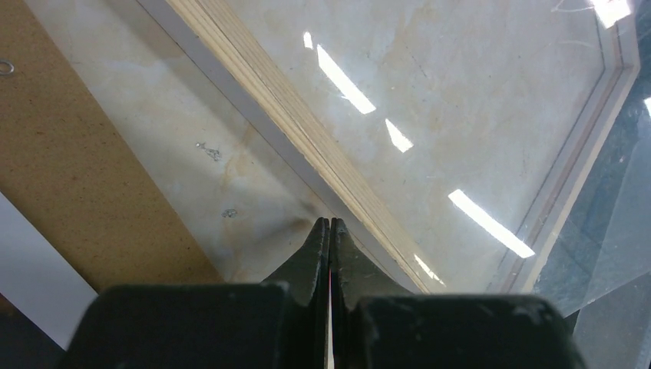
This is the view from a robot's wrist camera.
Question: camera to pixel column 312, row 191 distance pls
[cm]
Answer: 15.4

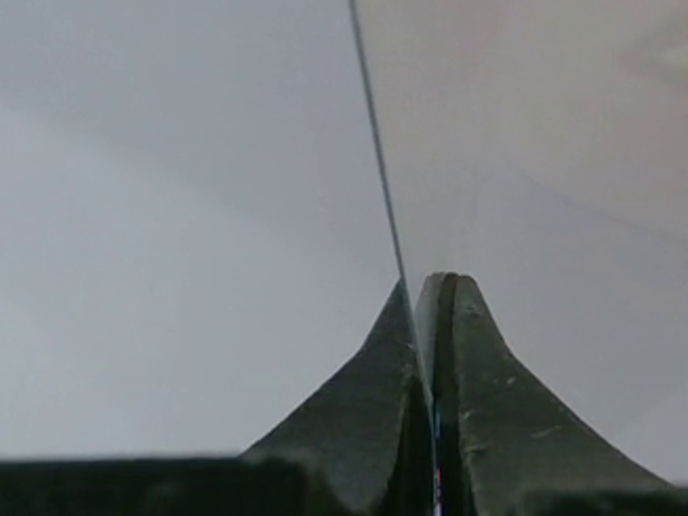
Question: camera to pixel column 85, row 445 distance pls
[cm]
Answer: 73.8

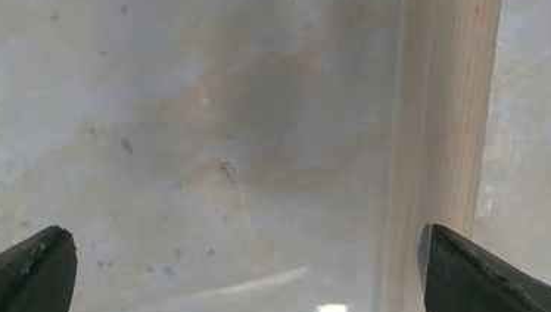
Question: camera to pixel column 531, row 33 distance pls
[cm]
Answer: 16.6

